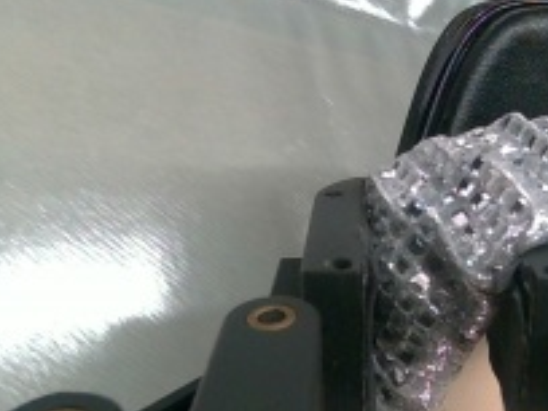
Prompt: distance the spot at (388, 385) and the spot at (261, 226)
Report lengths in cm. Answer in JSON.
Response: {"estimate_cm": 7.9}

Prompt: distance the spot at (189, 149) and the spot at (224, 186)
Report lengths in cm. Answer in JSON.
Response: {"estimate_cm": 1.3}

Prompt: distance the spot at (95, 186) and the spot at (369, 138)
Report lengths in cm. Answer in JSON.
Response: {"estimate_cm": 9.2}

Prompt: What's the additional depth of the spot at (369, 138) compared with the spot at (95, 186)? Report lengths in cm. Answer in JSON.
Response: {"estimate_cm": 5.6}

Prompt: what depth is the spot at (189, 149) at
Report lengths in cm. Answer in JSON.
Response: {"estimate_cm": 15.6}

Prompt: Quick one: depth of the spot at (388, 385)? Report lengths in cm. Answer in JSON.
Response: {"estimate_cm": 8.6}

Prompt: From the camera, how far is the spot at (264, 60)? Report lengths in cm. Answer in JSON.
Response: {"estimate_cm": 18.0}

